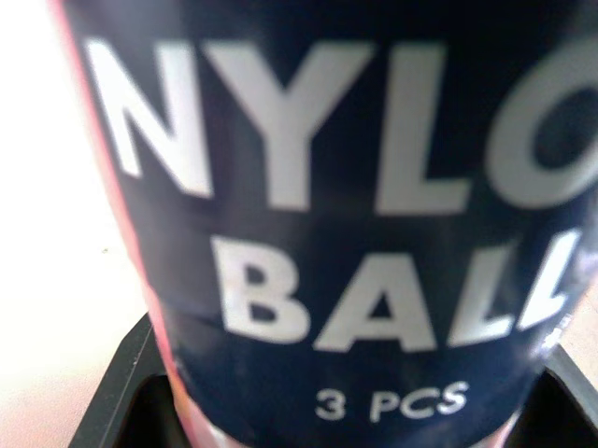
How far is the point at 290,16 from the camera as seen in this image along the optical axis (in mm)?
34

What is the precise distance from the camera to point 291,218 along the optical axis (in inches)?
1.66

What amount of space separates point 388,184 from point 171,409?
5.6 centimetres

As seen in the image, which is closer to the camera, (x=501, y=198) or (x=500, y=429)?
(x=501, y=198)

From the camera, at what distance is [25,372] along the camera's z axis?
0.10 metres

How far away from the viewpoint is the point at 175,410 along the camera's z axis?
2.57 inches

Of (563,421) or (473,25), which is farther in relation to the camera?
(563,421)

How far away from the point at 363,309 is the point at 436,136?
23 millimetres

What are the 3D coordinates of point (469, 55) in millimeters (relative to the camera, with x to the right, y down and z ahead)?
(16, -16, 34)

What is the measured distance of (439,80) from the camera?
0.04 metres

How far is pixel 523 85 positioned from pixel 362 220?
0.069 feet

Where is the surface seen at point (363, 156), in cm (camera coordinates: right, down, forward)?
(0.7, -0.7, 3.9)

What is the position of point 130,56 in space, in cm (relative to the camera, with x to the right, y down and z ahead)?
(-1.8, -1.8, 3.9)

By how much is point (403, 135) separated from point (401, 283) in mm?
18

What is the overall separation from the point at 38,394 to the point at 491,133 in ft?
0.39

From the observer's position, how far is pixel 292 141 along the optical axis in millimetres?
39

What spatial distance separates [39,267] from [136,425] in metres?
0.08

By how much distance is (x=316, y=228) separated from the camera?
42mm

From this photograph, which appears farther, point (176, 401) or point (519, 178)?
point (176, 401)

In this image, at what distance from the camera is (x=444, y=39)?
0.03m

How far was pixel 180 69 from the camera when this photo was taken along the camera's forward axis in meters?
0.04
